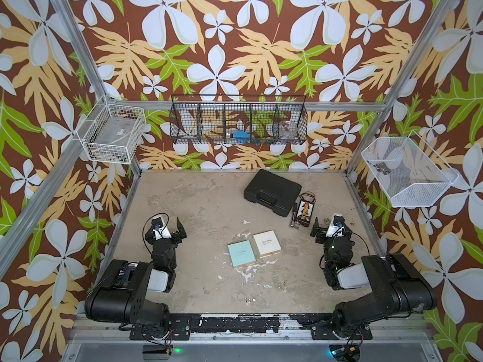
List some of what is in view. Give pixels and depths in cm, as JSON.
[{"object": "dark small object in basket", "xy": [381, 166], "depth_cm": 87.5}, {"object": "black base mounting rail", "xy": [163, 326], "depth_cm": 67.0}, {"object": "white mesh basket", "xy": [411, 174], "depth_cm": 82.8}, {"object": "blue object in basket", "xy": [241, 136], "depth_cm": 95.6}, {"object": "metal ratchet wrench", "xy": [294, 223], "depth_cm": 100.3}, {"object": "white wire basket", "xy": [111, 134], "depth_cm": 86.3}]
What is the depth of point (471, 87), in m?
0.618
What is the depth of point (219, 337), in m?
0.745
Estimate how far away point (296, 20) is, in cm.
72.8
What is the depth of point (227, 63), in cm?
83.6
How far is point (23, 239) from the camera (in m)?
0.537
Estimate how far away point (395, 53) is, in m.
0.812
